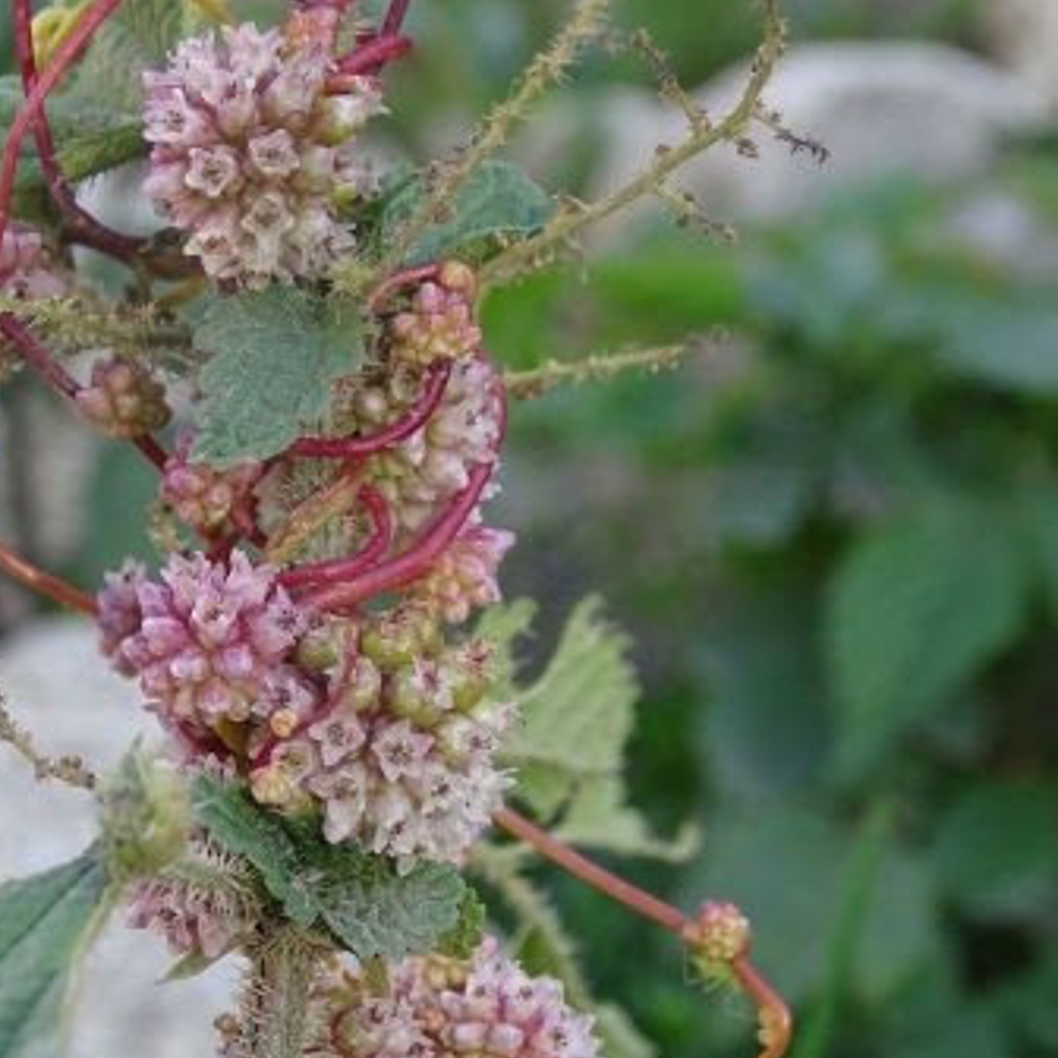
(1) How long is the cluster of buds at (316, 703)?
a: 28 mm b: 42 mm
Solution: a: 28 mm
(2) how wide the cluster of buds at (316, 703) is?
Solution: 15 mm
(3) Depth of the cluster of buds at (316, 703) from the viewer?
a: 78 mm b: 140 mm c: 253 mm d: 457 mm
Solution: c: 253 mm
